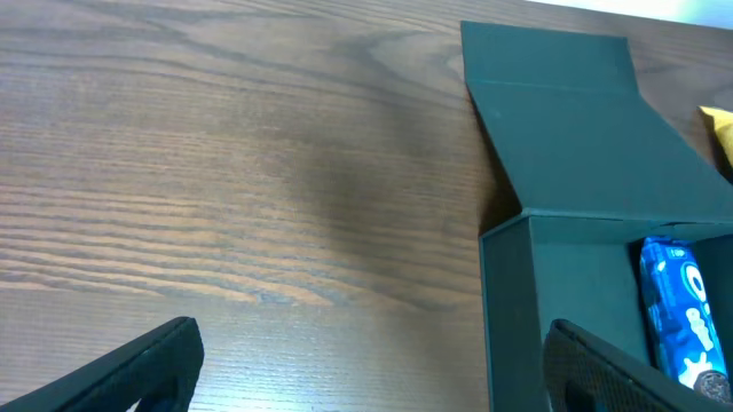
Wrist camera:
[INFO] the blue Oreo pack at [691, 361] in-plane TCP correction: 25 cm right and 16 cm down
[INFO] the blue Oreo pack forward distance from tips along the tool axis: 13 cm
